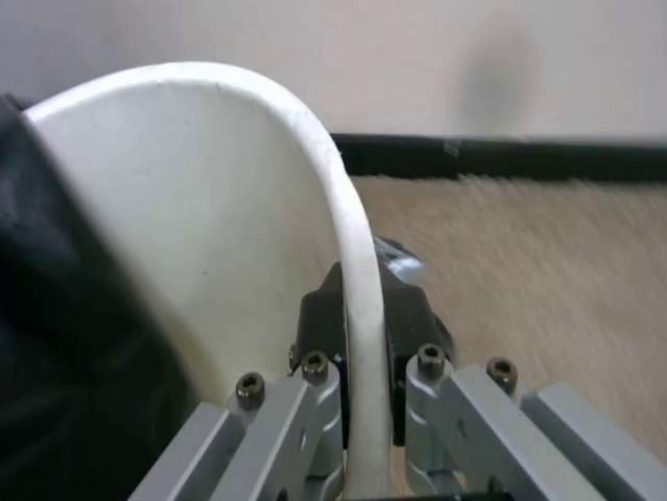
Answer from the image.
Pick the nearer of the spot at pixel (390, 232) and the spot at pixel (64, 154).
The spot at pixel (64, 154)
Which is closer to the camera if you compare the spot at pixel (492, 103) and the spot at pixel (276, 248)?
The spot at pixel (276, 248)
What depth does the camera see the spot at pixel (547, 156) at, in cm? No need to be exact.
Approx. 41 cm
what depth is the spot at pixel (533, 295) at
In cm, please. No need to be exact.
Approx. 36 cm
